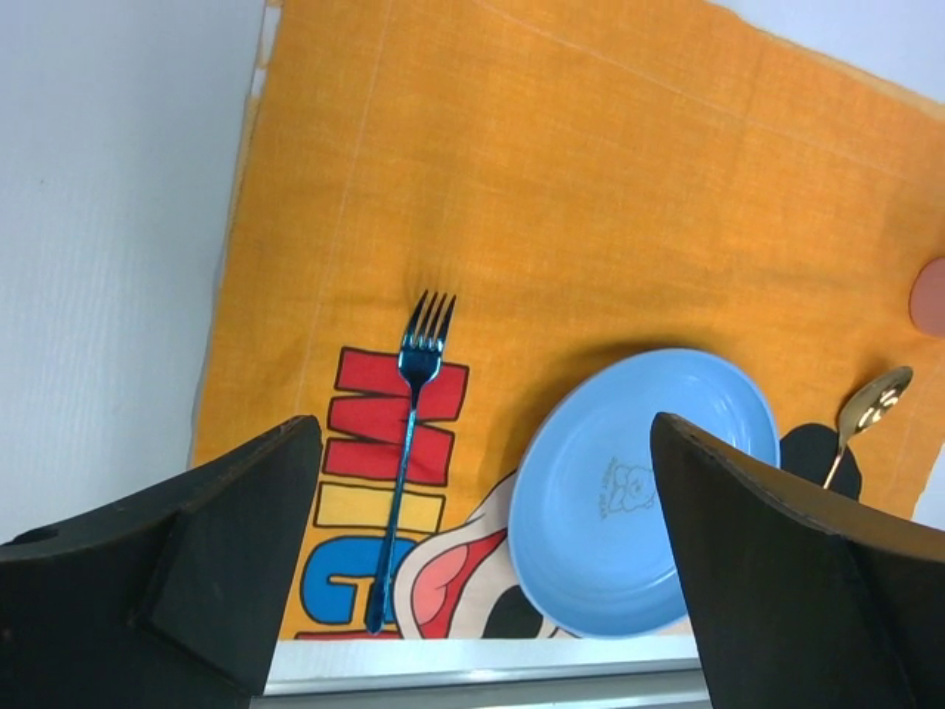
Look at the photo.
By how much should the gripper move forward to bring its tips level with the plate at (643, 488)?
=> 10.3 cm
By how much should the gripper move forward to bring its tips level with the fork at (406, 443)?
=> 9.2 cm
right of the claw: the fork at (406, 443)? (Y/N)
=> N
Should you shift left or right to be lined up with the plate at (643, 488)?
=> right
